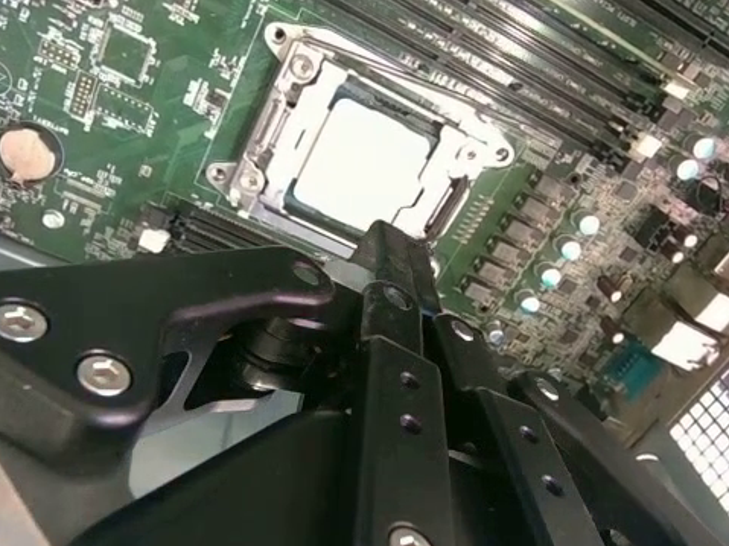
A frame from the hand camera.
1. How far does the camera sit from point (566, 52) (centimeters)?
Approximately 21.9 centimeters.
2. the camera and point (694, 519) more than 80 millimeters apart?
yes
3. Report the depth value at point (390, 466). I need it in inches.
Maybe 2.9 inches.
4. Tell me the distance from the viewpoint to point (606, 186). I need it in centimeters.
Looks like 24.6 centimeters.
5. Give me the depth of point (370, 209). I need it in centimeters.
Looks like 23.6 centimeters.
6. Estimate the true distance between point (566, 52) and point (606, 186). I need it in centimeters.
They're about 5.8 centimeters apart.
